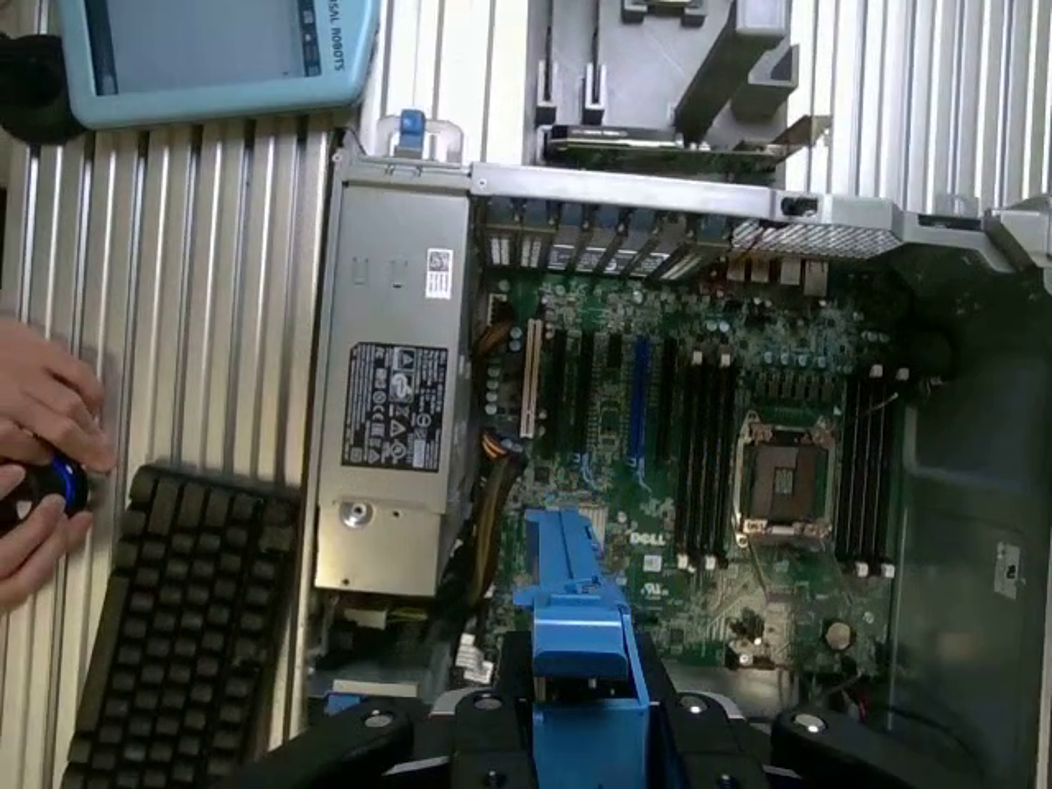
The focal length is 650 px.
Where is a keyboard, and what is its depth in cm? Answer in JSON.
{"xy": [183, 632], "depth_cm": 46.2}
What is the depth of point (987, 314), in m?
0.413
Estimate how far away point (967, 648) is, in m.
0.414
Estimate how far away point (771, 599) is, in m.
0.491
